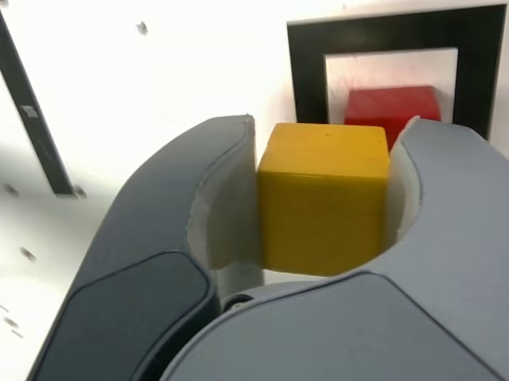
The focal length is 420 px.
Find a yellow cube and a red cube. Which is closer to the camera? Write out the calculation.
Yellow cube: at (310, 189), depth ≈ 12.1 cm
Red cube: at (388, 108), depth ≈ 18.6 cm
Depths: 12.1 < 18.6
Answer: yellow cube
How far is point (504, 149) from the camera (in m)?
0.208
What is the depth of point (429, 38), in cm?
19.3
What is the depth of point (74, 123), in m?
0.272
